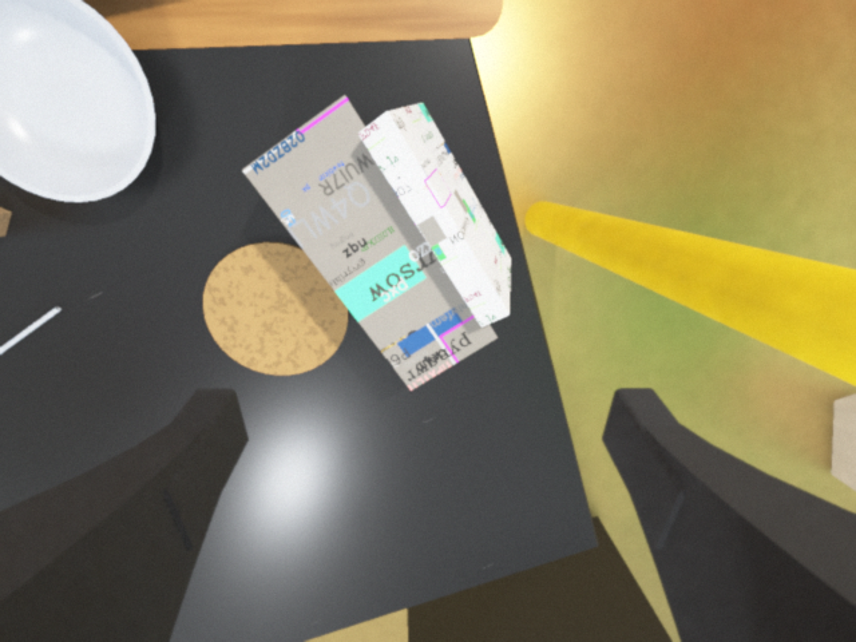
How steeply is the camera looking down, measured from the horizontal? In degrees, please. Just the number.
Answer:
69
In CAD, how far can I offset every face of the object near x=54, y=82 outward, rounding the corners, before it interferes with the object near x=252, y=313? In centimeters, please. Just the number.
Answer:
6
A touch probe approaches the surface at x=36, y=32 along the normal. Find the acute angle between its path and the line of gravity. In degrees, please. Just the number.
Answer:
37
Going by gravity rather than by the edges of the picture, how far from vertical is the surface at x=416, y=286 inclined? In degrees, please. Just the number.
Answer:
90
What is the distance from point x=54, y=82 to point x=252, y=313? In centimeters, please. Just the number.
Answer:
15
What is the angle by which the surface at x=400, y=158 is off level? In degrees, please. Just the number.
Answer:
18
